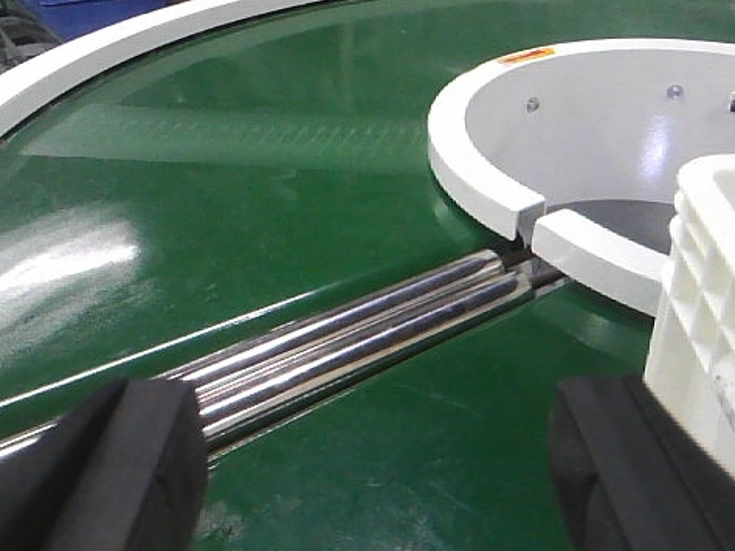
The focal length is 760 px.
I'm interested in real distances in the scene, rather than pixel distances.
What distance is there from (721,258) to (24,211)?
661 millimetres

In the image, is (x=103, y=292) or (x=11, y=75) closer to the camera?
(x=103, y=292)

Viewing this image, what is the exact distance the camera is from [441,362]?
1.837 feet

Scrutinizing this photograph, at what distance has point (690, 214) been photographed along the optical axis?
0.307 meters

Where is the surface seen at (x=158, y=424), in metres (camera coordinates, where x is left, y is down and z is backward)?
(0.030, 0.021, -0.110)

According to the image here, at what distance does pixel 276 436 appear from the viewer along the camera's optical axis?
0.506 meters

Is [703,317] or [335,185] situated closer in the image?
[703,317]

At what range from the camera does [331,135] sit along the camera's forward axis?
0.890m

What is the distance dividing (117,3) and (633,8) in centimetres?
197.7

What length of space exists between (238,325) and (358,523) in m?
0.211

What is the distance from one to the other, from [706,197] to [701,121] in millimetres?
807

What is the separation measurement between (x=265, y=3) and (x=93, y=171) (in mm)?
603

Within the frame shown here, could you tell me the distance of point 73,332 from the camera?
0.595 meters

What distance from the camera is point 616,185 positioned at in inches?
42.82

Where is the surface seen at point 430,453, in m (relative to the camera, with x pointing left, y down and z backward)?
(-0.039, 0.113, -0.490)

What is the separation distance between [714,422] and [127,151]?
71.3cm

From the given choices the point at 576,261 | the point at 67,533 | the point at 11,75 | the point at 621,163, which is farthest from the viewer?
the point at 621,163

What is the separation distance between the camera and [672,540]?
0.281 ft

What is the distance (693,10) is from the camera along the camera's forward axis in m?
1.270

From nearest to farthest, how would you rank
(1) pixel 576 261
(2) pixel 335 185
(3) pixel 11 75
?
(1) pixel 576 261
(2) pixel 335 185
(3) pixel 11 75

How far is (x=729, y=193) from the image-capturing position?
0.321 metres

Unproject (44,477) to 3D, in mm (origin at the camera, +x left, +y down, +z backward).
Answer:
(38, 24, -92)
